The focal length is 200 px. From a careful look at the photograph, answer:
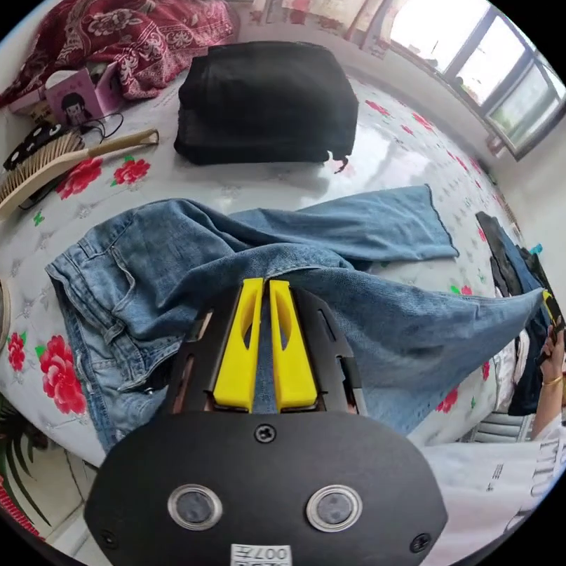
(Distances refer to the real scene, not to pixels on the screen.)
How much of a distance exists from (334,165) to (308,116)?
0.175 m

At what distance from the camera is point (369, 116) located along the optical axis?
68.0 centimetres

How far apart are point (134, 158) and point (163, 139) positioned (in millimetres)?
95

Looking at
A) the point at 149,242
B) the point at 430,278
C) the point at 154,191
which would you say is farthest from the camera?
the point at 430,278

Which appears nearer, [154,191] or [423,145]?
[154,191]

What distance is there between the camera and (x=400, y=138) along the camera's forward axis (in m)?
0.691

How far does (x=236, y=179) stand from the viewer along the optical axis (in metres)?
0.381

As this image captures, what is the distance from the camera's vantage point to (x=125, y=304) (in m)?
0.224

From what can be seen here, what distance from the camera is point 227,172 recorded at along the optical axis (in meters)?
0.381

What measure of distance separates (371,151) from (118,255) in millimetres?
772

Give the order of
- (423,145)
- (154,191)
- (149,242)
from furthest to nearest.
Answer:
1. (423,145)
2. (154,191)
3. (149,242)

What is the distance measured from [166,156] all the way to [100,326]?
396 mm

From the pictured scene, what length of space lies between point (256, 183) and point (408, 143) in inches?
33.89

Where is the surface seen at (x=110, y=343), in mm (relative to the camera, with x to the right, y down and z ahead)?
(-254, 91, 215)

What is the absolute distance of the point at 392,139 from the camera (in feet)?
2.144

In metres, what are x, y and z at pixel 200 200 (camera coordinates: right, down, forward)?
(-0.159, -0.161, 0.347)

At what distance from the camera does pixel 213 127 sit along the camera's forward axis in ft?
1.013

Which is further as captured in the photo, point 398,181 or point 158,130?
point 398,181

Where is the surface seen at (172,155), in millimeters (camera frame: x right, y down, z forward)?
(-256, -302, 363)

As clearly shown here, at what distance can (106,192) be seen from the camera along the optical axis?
29.8 cm

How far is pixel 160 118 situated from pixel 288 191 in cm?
47.6

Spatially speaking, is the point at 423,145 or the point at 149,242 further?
the point at 423,145

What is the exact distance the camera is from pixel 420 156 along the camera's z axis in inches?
27.28
